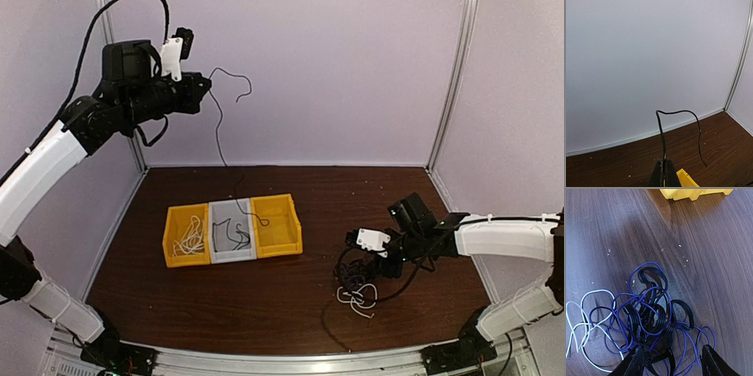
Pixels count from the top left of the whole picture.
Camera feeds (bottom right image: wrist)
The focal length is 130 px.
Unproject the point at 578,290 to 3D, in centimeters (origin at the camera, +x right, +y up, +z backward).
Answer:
(-9.7, -1.0, -13.8)

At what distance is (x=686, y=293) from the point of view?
162 millimetres

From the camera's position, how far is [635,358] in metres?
0.074

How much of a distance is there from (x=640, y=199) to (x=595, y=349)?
0.210m

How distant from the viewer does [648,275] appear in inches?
6.15

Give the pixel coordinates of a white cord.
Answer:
[596, 291]

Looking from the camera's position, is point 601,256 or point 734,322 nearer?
point 601,256

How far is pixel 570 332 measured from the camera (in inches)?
5.11

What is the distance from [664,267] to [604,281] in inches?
2.88

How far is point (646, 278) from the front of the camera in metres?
0.155

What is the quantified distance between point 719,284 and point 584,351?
19.9 centimetres

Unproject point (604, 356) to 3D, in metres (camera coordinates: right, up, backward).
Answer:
(-0.069, -0.089, -0.134)

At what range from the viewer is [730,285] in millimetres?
175

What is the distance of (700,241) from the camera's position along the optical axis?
0.175 meters

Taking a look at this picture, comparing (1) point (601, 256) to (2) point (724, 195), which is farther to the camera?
(2) point (724, 195)

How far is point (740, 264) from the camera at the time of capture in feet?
0.605

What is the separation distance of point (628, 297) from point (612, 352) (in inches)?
2.72
